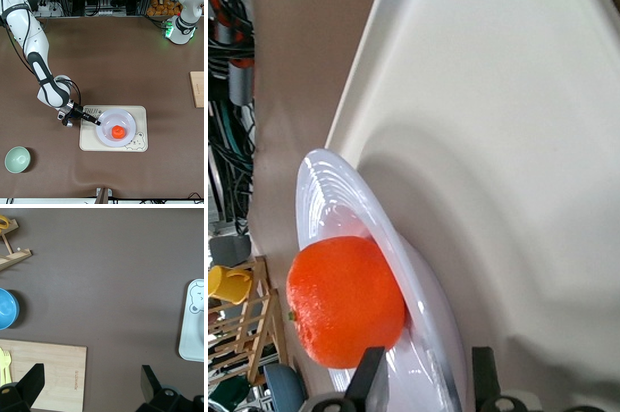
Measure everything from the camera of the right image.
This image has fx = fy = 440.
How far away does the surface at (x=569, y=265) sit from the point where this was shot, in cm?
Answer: 13.3 cm
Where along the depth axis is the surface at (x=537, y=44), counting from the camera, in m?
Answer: 0.126 m
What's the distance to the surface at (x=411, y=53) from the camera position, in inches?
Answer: 7.6 in
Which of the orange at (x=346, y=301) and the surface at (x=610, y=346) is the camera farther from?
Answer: the orange at (x=346, y=301)
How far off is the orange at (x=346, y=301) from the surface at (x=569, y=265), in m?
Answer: 0.129 m
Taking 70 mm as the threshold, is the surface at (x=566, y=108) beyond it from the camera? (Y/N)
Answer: Y
